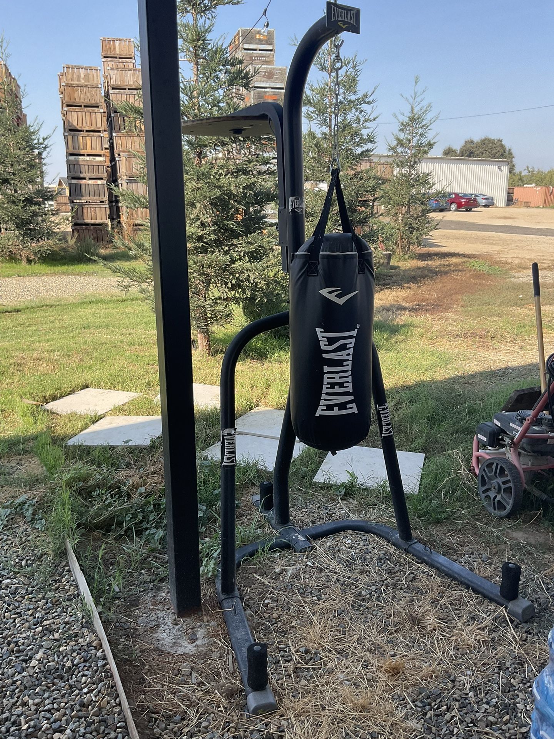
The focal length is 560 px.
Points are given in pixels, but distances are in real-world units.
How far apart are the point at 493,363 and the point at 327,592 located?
157 inches

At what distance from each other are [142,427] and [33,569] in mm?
1604

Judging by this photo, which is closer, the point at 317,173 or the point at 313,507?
the point at 313,507

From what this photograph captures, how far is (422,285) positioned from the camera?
34.8ft

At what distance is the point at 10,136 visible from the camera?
1138cm

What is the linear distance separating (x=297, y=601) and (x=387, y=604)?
0.35 m

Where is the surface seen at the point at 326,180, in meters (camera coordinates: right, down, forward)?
(0.79, -2.99, 8.84)

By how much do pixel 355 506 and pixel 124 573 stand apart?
4.05 feet

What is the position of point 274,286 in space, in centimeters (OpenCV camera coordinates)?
(-2, -78, 522)

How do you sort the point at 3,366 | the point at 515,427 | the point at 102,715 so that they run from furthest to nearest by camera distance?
the point at 3,366, the point at 515,427, the point at 102,715

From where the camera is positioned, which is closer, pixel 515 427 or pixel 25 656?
pixel 25 656

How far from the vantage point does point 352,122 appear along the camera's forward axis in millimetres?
8859

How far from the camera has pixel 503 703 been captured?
5.69 feet

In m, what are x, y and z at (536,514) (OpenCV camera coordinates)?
(1.33, 0.75, 2.88)

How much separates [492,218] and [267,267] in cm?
2389

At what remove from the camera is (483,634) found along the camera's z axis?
6.64 feet

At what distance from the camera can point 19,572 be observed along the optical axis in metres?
2.35

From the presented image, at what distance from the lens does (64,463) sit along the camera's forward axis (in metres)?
3.26

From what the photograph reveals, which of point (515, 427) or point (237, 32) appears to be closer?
point (515, 427)

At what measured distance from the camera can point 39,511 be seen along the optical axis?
9.10ft

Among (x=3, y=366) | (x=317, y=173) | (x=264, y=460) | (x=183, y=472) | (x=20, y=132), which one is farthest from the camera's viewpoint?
(x=20, y=132)

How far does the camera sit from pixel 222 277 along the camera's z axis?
5156 millimetres

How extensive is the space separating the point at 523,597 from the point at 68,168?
50.3ft
